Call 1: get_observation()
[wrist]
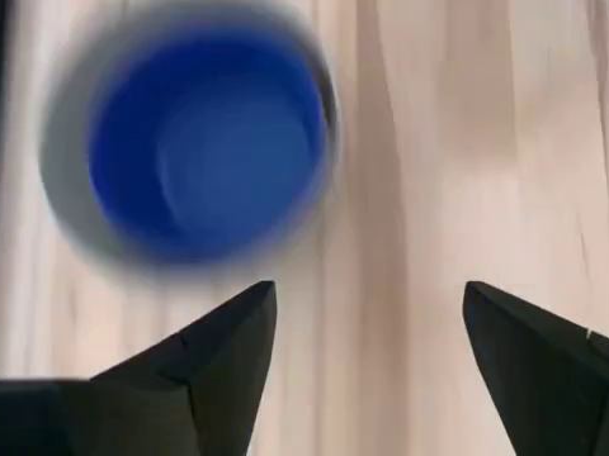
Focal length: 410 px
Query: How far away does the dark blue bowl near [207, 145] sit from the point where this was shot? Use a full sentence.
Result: From where the picture was taken, the dark blue bowl near [207, 145] is about 25.4 cm away.
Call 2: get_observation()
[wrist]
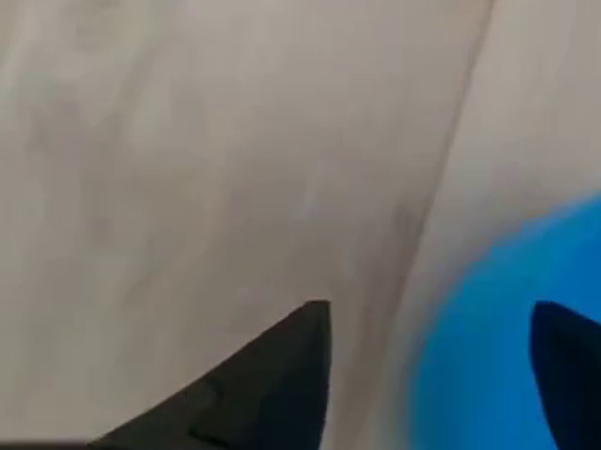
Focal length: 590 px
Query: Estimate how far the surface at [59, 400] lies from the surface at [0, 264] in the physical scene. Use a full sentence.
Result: The segment joining the surface at [0, 264] and the surface at [59, 400] has a length of 3.1 cm.
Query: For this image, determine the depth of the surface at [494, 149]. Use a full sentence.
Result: The camera sees the surface at [494, 149] at a depth of 14.9 cm.
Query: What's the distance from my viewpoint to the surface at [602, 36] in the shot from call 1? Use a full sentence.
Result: The distance between the lens and the surface at [602, 36] in the shot from call 1 is 23.2 cm.
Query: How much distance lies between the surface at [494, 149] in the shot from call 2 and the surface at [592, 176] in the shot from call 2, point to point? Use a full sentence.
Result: Measured in 3D, the distance from the surface at [494, 149] in the shot from call 2 to the surface at [592, 176] in the shot from call 2 is 3.2 cm.
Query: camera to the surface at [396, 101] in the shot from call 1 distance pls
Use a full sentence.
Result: Along the camera's viewing axis, the surface at [396, 101] in the shot from call 1 is 25.4 cm out.
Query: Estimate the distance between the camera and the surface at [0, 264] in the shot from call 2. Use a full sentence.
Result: The distance from the camera to the surface at [0, 264] in the shot from call 2 comes out to 13.0 cm.
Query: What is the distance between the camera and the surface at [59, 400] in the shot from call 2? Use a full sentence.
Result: Measured from the camera, the surface at [59, 400] in the shot from call 2 is 13.2 cm away.
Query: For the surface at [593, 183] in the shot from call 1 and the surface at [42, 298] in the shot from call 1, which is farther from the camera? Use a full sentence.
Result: Of the two, the surface at [593, 183] in the shot from call 1 and the surface at [42, 298] in the shot from call 1, the farther is the surface at [42, 298] in the shot from call 1.
